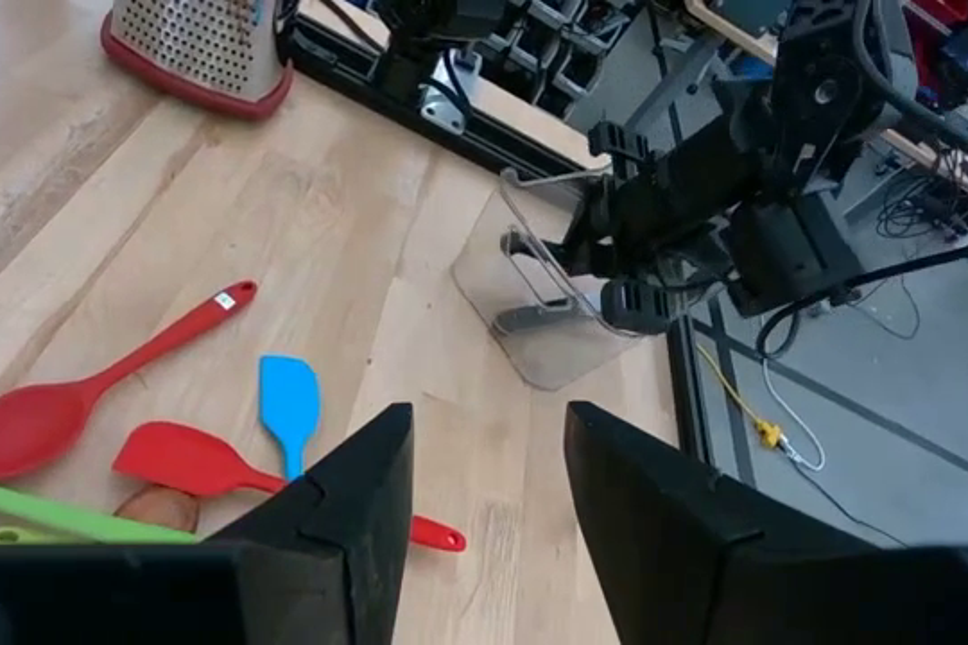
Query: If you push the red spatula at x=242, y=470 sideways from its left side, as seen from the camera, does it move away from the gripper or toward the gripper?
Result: Toward the gripper
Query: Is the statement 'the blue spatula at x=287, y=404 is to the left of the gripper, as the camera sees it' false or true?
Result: True
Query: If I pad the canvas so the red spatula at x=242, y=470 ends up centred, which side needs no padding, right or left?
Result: Right
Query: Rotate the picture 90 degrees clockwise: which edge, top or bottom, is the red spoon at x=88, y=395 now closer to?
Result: Top
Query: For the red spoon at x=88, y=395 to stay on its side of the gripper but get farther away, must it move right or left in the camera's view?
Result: Left
